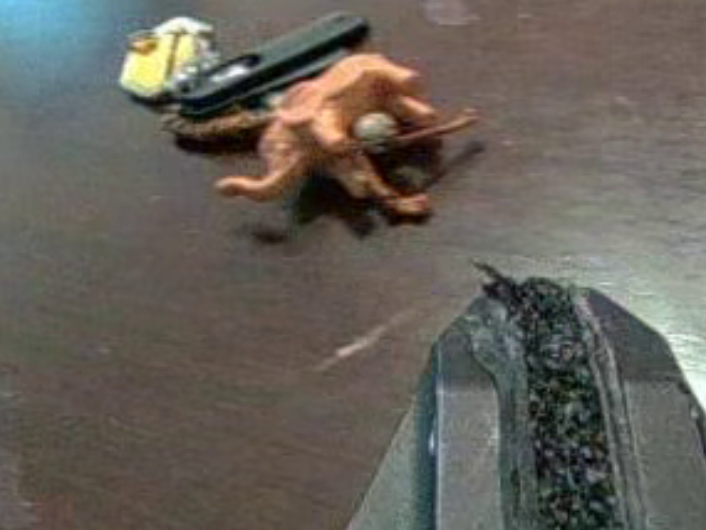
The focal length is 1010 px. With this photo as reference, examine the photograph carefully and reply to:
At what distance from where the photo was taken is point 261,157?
0.194 metres

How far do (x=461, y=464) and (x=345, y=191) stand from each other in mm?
103

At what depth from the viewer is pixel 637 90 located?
167 millimetres

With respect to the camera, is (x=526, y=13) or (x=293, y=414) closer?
(x=293, y=414)

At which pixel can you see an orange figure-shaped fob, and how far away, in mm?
(303, 115), 172 mm

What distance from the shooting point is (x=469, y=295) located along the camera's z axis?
150 mm

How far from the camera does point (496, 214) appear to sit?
0.159 metres

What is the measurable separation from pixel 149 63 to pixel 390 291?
0.327ft

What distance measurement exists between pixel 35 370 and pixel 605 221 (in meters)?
0.098

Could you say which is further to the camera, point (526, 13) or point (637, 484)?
point (526, 13)

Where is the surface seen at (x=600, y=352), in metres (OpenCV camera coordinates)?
(0.022, 0.008, 0.088)

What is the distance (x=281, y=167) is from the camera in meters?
0.175

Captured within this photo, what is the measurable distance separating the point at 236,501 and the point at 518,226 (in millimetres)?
59

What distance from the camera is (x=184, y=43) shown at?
225mm

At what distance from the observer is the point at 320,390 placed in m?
0.149

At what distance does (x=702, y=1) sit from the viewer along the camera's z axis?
176 millimetres

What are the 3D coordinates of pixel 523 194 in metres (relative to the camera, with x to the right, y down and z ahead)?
(0.028, -0.011, 0.160)

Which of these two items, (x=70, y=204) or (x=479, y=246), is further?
(x=70, y=204)
